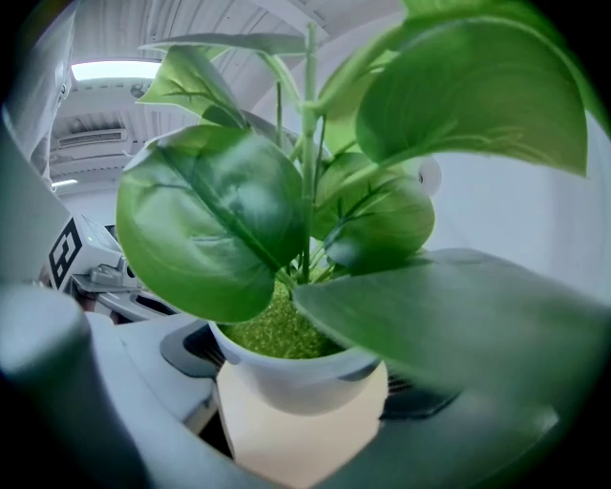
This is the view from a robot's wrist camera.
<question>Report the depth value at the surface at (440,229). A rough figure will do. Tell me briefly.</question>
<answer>Roughly 537 mm from the viewpoint.</answer>
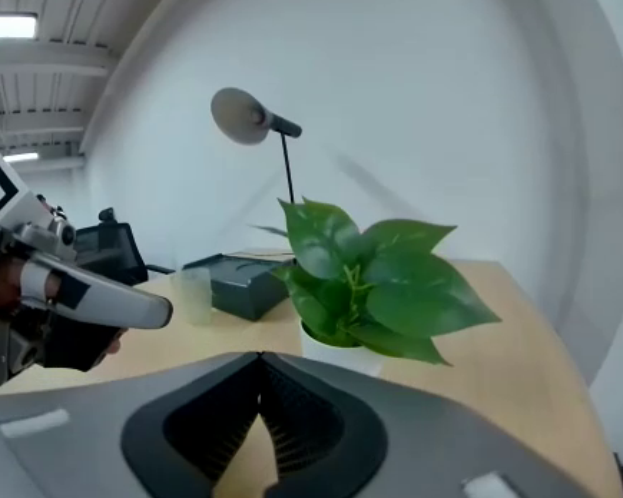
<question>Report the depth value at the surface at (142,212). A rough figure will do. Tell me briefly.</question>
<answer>Roughly 1520 mm from the viewpoint.</answer>
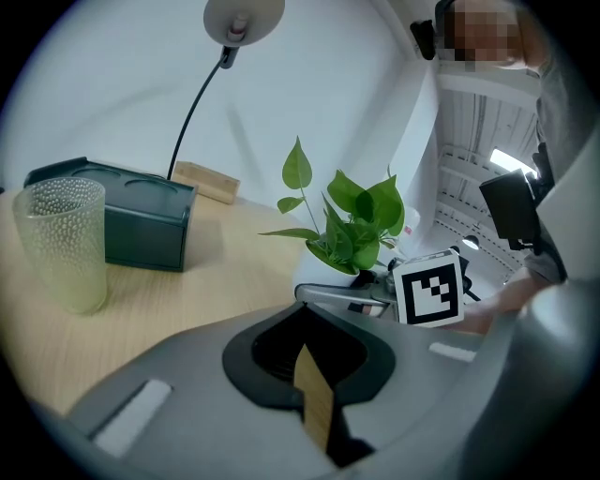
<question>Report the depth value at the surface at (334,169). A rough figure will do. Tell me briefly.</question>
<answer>Roughly 839 mm from the viewpoint.</answer>
